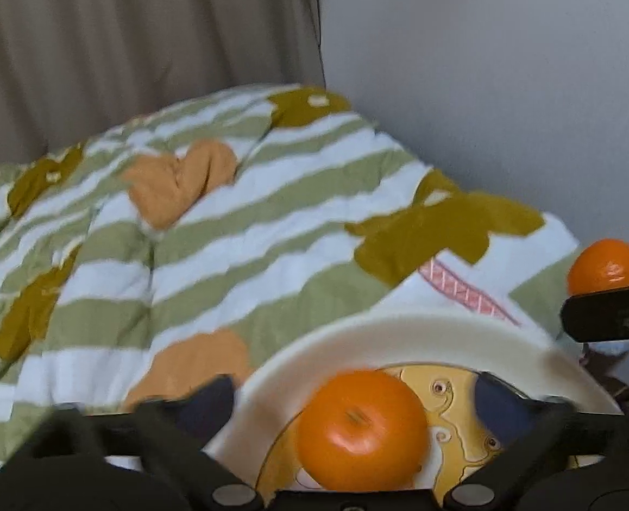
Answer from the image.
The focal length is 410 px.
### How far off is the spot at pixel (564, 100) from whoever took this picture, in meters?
around 0.528 meters

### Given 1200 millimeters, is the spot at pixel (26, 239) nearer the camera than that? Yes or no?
yes

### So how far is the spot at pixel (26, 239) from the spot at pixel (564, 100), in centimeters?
around 98.4 centimeters

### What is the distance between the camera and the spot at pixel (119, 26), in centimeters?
around 90.0 centimeters

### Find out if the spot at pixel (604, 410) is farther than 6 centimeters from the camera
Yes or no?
yes

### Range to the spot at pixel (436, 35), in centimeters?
around 70.8 centimeters

